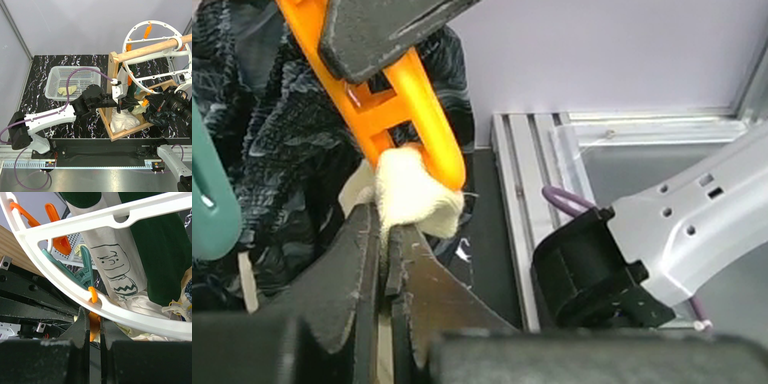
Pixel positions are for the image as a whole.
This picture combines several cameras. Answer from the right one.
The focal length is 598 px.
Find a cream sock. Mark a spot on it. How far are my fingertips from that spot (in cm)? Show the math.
Where the fingertips would meet: pixel (388, 228), depth ≈ 14.9 cm
Cream sock: pixel (417, 194), depth ≈ 13.7 cm
Forward = object depth - fingertip depth = 13.7 - 14.9 = -1.2 cm
Right of the fingertips ≈ 0.7 cm
Down from the fingertips ≈ -0.9 cm
Total distance = sqrt(forward^2 + right^2 + down^2) = sqrt((-1.2)^2 + 0.7^2 + (-0.9)^2) = 1.7 cm
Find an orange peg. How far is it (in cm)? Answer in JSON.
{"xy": [382, 99], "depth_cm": 14.3}
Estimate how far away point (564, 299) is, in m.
0.388
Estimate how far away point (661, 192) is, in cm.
38.0
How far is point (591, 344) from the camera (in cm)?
3.3
